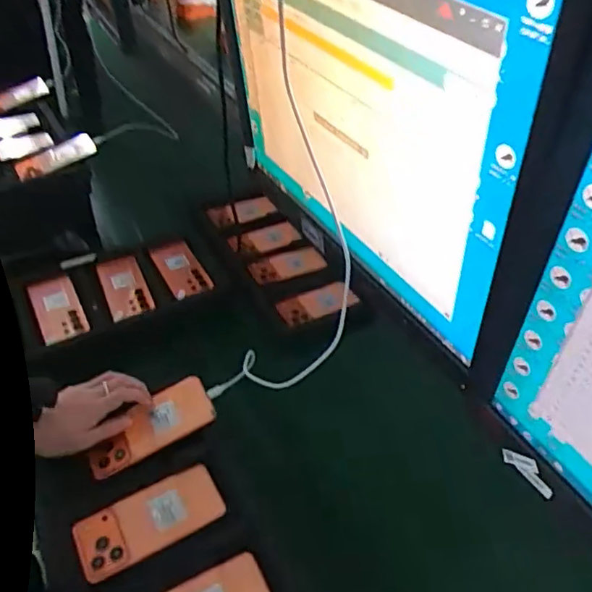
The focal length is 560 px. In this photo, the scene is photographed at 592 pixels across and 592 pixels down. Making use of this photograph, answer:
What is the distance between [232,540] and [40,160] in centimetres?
86.5

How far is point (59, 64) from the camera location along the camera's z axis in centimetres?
147.5

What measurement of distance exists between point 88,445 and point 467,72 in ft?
1.903

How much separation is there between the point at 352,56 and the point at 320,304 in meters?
0.703

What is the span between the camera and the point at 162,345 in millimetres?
943

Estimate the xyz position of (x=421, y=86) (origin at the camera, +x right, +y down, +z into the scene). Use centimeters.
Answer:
(7.5, -12.5, 33.2)

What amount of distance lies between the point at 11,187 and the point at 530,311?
1082 millimetres

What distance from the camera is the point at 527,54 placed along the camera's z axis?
0.843ft

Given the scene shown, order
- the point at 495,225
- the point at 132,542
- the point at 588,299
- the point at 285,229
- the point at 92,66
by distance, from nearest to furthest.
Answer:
the point at 588,299 → the point at 495,225 → the point at 132,542 → the point at 285,229 → the point at 92,66

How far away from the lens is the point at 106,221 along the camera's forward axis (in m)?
1.220

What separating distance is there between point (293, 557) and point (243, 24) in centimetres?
54.8

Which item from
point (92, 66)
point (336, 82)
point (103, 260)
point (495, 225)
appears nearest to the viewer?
point (495, 225)

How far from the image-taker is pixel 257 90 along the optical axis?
22.16 inches

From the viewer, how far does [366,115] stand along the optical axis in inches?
15.51

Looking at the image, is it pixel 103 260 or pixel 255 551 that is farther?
pixel 103 260

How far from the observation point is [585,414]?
12.54 inches

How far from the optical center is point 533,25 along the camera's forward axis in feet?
0.807

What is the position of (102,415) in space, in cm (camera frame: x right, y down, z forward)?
(-23.4, 14.4, 67.3)

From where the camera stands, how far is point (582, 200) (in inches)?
10.45

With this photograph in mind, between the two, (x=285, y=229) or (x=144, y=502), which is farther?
(x=285, y=229)

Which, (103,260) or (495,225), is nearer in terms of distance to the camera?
(495,225)

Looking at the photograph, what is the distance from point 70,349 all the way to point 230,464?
0.388 meters

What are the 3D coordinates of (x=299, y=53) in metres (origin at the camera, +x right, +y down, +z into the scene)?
(0.003, -0.189, 0.432)
